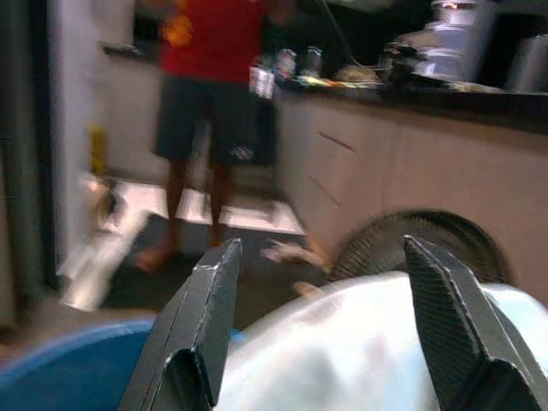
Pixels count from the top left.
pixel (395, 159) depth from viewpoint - 110.3 centimetres
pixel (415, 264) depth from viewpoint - 10.1 centimetres
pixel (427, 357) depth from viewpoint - 9.5 centimetres
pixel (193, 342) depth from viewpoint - 6.9 centimetres
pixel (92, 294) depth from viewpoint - 111.4 centimetres
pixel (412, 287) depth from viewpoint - 10.5 centimetres
